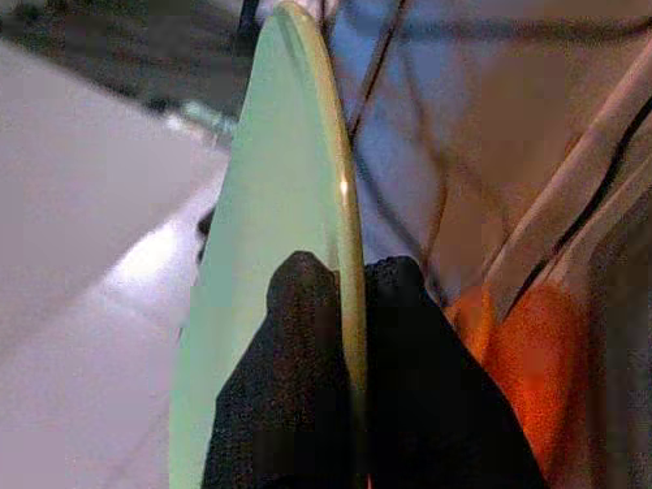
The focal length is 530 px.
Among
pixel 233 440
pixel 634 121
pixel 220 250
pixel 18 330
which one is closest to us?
pixel 233 440

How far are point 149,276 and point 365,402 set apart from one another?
100.8 cm

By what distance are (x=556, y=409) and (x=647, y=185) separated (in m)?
0.151

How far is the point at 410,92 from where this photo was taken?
0.387 metres

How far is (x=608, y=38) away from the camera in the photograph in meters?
0.324

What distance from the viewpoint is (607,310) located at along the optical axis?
305 millimetres

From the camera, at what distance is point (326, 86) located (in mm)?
91

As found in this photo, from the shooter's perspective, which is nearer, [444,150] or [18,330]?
[444,150]

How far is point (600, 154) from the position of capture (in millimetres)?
368

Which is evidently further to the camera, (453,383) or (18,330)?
(18,330)

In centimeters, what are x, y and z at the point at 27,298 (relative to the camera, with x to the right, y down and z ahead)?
(-53.8, 9.7, 92.3)

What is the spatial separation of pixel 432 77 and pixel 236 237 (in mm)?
236

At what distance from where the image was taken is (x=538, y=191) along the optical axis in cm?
40.6

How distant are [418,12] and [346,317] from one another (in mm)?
332

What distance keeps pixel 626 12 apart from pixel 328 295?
1.087 ft

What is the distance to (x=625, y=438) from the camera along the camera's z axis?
23.5 cm

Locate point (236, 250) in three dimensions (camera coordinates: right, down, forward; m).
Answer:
(-0.035, 0.002, 0.205)

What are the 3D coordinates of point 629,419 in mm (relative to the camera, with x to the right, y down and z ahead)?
(140, 81, 241)

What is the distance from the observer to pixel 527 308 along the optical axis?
37.6 cm

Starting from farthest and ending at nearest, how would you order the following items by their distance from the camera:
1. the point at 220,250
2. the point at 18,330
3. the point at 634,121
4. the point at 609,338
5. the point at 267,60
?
the point at 18,330 > the point at 634,121 > the point at 609,338 > the point at 220,250 > the point at 267,60

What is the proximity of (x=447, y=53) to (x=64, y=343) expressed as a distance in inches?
32.11

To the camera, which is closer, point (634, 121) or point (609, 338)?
point (609, 338)

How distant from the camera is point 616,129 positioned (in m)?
0.355
